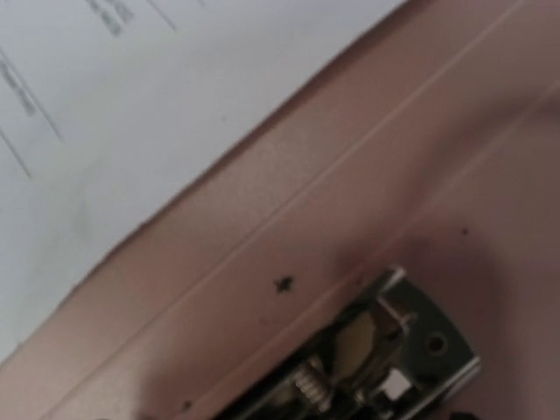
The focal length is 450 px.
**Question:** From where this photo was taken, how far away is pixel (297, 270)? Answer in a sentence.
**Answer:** Pixel (297, 270) has a depth from the camera of 4.0 in.

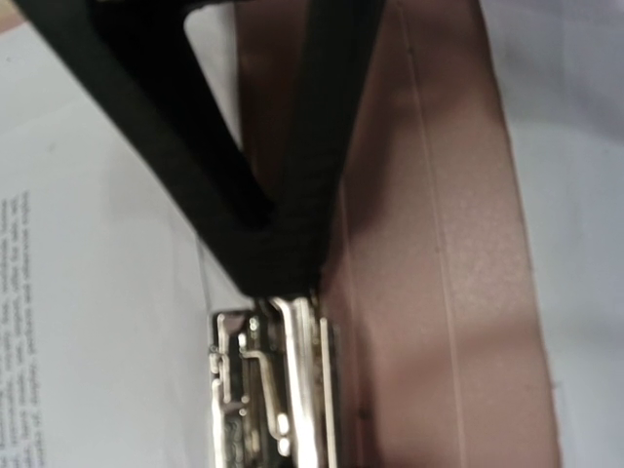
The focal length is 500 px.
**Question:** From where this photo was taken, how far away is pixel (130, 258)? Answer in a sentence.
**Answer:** Pixel (130, 258) has a depth from the camera of 5.1 in.

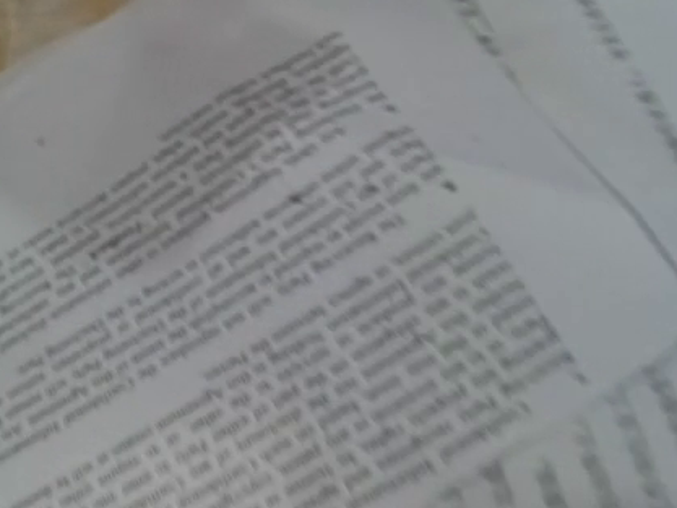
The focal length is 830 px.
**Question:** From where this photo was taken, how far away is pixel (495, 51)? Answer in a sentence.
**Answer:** Pixel (495, 51) has a depth from the camera of 7.5 in.

